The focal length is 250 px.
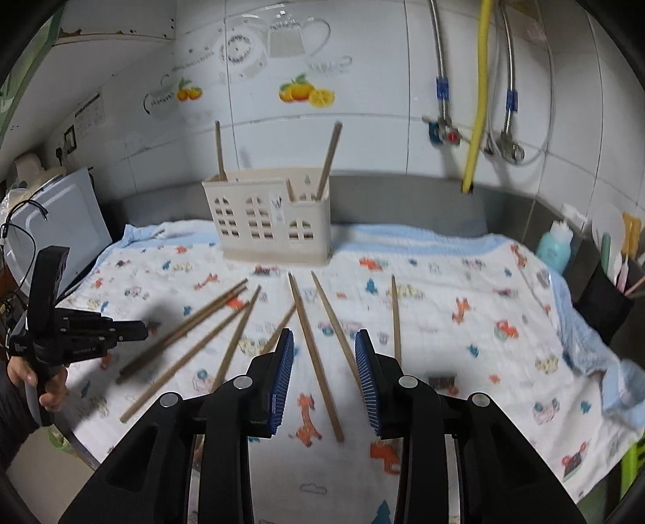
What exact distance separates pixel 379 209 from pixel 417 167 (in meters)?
0.113

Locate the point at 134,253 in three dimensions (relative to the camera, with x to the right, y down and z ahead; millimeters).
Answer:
(-444, -49, 466)

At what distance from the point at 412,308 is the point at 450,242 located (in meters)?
0.218

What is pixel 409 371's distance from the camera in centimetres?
23.6

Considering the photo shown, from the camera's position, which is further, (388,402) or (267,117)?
(267,117)

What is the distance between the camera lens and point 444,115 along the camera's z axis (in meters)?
0.314

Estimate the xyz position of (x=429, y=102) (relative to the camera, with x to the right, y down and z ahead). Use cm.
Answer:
(19.1, -30.5, 33.1)

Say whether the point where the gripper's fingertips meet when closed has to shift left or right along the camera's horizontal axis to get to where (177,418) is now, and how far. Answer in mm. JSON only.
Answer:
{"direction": "left", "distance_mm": 45}

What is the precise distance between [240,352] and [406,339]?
193 millimetres

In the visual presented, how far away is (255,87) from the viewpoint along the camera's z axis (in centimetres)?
35.0

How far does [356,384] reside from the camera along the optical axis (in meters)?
0.230

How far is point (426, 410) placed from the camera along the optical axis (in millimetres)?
62

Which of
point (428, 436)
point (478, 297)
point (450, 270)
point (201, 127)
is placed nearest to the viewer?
point (428, 436)

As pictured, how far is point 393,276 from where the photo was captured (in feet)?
1.157

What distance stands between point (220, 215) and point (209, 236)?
13.8 centimetres

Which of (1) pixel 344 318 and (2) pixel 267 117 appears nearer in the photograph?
(1) pixel 344 318

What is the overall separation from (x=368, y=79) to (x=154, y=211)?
558mm

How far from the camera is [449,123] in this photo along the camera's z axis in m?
0.319

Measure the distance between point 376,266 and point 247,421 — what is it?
0.342m

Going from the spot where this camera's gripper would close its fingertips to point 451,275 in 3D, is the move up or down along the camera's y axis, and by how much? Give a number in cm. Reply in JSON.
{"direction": "up", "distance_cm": 3.4}

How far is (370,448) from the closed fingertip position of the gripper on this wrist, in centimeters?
13.2

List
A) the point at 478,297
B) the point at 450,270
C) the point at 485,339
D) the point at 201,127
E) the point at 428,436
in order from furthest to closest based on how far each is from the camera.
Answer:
1. the point at 201,127
2. the point at 450,270
3. the point at 478,297
4. the point at 485,339
5. the point at 428,436

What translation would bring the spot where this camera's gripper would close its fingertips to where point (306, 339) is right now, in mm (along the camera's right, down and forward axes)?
(-18, 37, 145)

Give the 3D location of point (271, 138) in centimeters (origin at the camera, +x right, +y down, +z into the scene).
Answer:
(-9.6, -25.7, 41.3)

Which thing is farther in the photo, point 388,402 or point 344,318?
point 344,318

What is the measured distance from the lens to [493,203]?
40.0 centimetres

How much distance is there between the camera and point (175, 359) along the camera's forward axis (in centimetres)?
25.4
